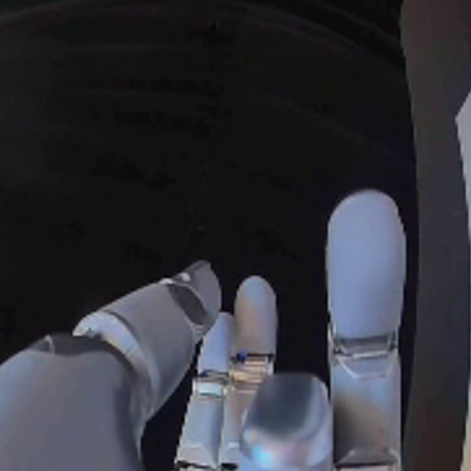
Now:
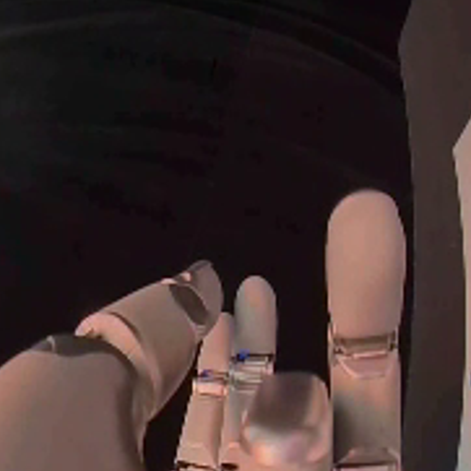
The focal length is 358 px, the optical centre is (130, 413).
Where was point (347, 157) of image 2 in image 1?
[349, 131]
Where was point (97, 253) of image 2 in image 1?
[99, 233]
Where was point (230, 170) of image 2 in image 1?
[231, 146]
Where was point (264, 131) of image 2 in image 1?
[264, 107]
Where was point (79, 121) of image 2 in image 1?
[77, 102]
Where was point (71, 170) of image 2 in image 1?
[71, 151]
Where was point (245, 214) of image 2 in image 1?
[247, 190]
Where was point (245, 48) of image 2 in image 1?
[244, 24]
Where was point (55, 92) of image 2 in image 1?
[53, 74]
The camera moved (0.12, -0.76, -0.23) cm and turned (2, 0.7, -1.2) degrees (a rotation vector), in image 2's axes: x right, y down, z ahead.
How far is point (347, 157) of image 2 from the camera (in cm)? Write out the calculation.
Match in image 1: (349, 131)
Lens distortion: too large to triangulate
Depth ≈ 56.3 cm
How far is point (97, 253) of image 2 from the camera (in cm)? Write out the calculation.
Match in image 1: (99, 233)
Lens distortion: too large to triangulate
Depth ≈ 64.2 cm
